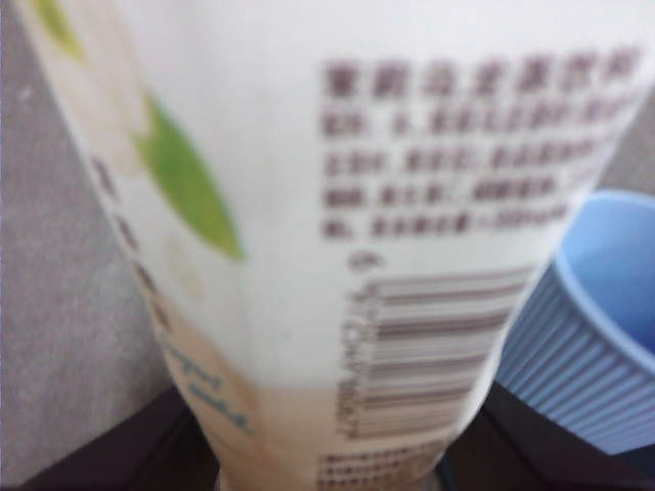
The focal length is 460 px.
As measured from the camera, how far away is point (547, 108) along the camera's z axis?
0.044 m

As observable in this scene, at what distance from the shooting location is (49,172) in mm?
289

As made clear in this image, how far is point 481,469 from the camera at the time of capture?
0.288ft

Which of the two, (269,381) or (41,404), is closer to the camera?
(269,381)

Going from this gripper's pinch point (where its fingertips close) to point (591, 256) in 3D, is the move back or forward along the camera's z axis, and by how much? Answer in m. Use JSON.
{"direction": "forward", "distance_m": 0.062}

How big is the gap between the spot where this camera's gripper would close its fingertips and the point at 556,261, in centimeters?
7.4

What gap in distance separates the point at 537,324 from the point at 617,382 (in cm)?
2.9

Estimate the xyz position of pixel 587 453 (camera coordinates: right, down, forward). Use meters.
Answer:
(0.039, 0.032, 0.072)

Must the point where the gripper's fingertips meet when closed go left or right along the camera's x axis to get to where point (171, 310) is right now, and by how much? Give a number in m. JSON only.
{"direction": "left", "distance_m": 0.022}

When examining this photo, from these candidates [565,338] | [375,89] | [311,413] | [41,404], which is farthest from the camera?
[41,404]

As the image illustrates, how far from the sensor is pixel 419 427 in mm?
69

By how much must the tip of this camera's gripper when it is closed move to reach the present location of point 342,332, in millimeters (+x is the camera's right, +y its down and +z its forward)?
(0, -20, -70)

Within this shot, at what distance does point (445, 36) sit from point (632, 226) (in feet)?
0.561

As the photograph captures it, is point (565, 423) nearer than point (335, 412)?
No

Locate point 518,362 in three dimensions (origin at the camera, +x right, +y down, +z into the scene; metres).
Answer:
(0.067, 0.043, 0.171)

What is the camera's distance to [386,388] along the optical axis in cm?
6.0

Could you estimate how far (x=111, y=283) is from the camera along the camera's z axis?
243 millimetres

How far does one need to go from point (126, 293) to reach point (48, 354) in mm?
44

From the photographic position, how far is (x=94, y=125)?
0.047 m

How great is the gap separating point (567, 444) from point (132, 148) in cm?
7.6

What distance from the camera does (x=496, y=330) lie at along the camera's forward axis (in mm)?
60

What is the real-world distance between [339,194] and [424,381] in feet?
0.101

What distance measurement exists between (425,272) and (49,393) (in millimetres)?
212

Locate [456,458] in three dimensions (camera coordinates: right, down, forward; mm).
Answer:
(26, 46, 100)

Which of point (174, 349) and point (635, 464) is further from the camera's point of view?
point (635, 464)

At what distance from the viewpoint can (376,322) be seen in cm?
5.3

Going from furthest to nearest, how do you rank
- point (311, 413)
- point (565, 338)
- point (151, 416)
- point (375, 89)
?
1. point (565, 338)
2. point (151, 416)
3. point (311, 413)
4. point (375, 89)
